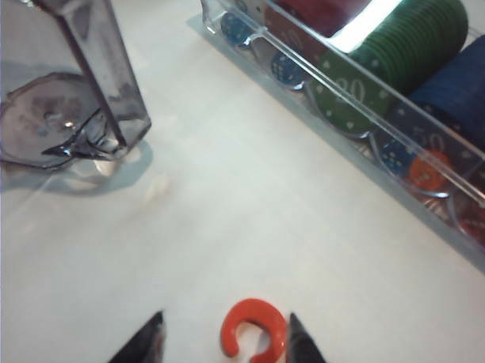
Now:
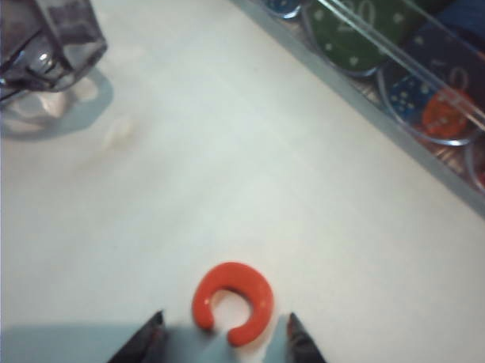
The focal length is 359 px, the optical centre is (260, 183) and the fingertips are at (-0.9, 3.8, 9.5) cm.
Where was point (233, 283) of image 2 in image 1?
[253, 316]
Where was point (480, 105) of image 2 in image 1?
[453, 167]
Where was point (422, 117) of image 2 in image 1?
[410, 172]
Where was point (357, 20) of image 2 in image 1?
[348, 96]
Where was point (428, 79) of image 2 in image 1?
[409, 144]
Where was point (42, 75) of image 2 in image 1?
[100, 147]
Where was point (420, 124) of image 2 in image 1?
[408, 178]
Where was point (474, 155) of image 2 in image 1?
[455, 205]
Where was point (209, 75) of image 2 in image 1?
[231, 138]
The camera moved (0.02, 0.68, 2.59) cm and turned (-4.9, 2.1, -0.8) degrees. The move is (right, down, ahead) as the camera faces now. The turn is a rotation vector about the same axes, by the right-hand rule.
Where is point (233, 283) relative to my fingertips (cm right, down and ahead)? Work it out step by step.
In image 1: (253, 316)
Lens distortion: small
With the camera's turn undone = (253, 316) rotated by (4.9, -2.1, 0.8) degrees = (239, 282)
Shift in x = 239 − 233 = 6 px, too small to triangulate
Estimated depth ≈ 11.1 cm
Right of the camera = (x − centre x) × depth ÷ focal length = (233 − 260) × 11.1 ÷ 359 = -0.8 cm
Down from the camera = (y − centre y) × depth ÷ focal length = (283 − 183) × 11.1 ÷ 359 = 3.1 cm
Offset = (right, down, depth) − fingertips = (-0.8, 3.1, 11.1) − (-0.9, 3.8, 9.5) = (0.1, -0.7, 1.6) cm
Between the fingers? no
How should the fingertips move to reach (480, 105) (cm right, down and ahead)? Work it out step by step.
In image 1: (453, 167)
Lens distortion: small
With the camera's turn undone = (453, 167) rotated by (4.9, -2.1, 0.8) degrees = (438, 139)
Shift in x = 438 − 480 = -42 px
Pixels from centre = 438 − 260 = 178 px
Depth = (focal length × move right − pixels from centre × move ahead) ÷ shift = (359 × 0.02 − 178 × 2.59) ÷ (-42) = (7.18 − 461.02) ÷ (-42) = -453.84 ÷ (-42) = 10.8 cm
Right of the camera = (x − centre x) × depth ÷ focal length = (480 − 260) × 10.8 ÷ 359 = 6.6 cm
Down from the camera = (y − centre y) × depth ÷ focal length = (105 − 183) × 10.8 ÷ 359 = -2.3 cm
Offset = (right, down, depth) − fingertips = (6.6, -2.3, 10.8) − (-0.9, 3.8, 9.5) = (7.5, -6.1, 1.3) cm
Between the fingers? no
